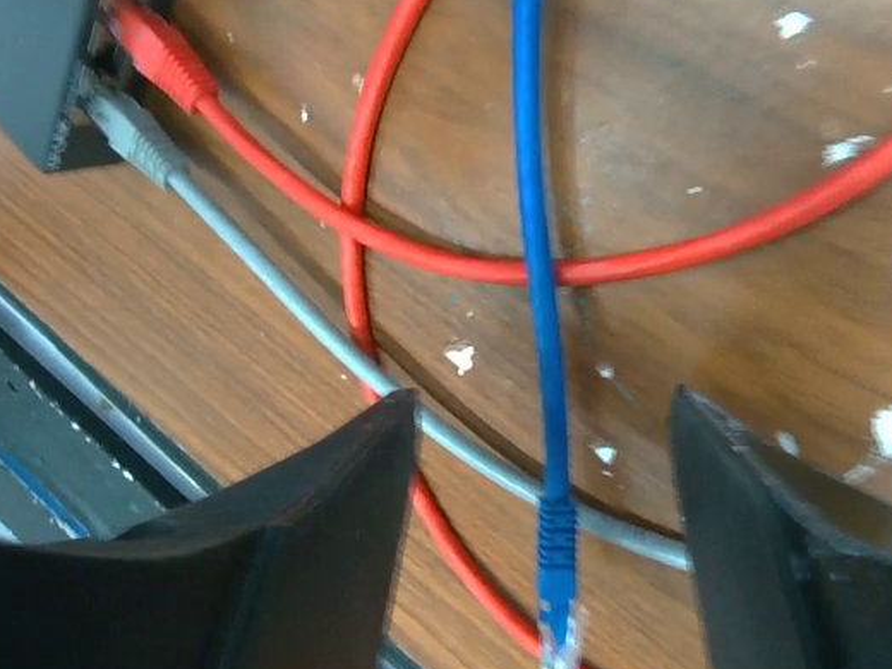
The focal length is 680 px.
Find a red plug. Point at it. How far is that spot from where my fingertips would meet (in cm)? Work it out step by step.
Where the fingertips would meet: pixel (540, 400), depth ≈ 14.9 cm
Red plug: pixel (158, 47), depth ≈ 17.9 cm
Ahead = object depth − fingertip depth = 17.9 − 14.9 = 3.0 cm
Right of the fingertips ≈ -10.3 cm
Down from the fingertips ≈ -9.1 cm
Distance = √(ahead² + right² + down²) = √(3.0² + (-10.3)² + (-9.1)²) = 14.1 cm
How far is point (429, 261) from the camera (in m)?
0.172
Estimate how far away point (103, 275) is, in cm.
25.2
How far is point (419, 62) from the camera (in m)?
0.165
